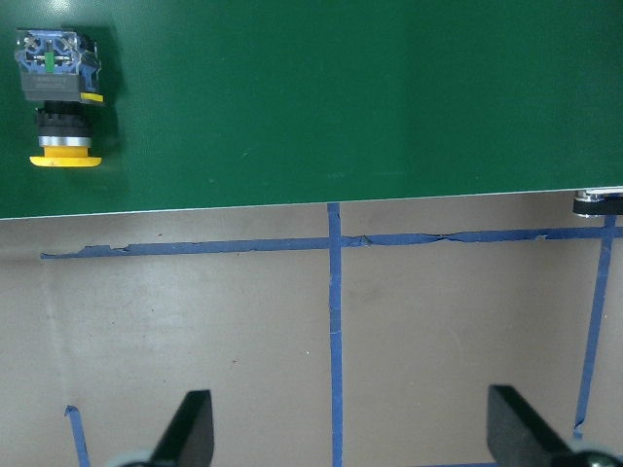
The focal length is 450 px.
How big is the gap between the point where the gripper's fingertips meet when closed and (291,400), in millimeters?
284

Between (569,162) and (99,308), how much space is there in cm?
39.1

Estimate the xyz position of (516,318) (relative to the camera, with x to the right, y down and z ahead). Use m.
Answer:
(0.181, 0.080, 0.408)

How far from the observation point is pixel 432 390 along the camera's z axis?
0.424m

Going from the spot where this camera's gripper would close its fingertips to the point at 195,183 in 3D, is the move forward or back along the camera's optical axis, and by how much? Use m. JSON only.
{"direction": "forward", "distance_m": 0.140}

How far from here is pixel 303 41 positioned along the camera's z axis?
0.920 feet

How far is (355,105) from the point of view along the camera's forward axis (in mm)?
290

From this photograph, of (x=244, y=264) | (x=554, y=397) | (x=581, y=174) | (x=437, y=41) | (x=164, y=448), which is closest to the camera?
(x=164, y=448)

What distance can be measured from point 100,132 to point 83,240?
0.128m

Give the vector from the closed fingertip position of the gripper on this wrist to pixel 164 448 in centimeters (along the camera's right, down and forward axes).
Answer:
(-4.9, -0.6, -4.9)

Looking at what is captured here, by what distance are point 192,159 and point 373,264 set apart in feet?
0.589

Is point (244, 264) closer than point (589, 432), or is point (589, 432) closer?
point (244, 264)

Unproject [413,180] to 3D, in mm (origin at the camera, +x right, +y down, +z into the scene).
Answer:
(64, -34, 301)

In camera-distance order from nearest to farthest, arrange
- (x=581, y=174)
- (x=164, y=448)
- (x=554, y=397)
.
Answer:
(x=164, y=448), (x=581, y=174), (x=554, y=397)

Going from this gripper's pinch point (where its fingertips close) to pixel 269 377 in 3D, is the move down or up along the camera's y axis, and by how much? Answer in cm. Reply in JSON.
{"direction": "down", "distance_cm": 7.6}

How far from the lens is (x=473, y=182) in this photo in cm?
30.3

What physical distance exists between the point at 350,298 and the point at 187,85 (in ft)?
0.725

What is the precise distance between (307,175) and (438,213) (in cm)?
13.9

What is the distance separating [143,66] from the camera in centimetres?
28.3

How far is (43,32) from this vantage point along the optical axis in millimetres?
268

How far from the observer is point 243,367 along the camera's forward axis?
0.414m

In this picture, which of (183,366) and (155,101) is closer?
(155,101)

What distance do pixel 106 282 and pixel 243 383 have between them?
0.153 m

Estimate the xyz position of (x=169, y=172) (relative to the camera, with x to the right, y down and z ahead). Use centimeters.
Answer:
(-9.8, -3.8, 29.8)

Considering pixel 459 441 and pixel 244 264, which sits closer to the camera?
pixel 244 264

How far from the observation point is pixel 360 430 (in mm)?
434

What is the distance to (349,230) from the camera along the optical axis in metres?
0.384
